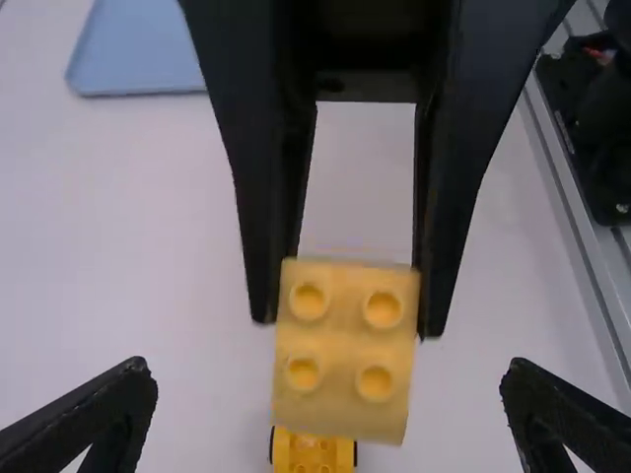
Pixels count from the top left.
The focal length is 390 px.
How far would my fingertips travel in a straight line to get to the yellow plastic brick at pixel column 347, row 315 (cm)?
2.3 cm

